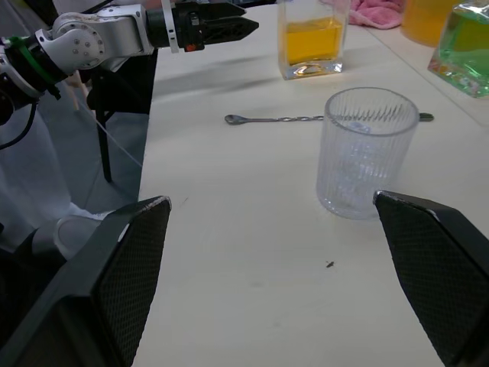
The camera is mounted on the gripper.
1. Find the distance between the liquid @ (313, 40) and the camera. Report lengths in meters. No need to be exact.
0.41
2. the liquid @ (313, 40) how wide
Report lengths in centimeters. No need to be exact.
5
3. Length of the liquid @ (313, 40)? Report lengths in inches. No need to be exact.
3
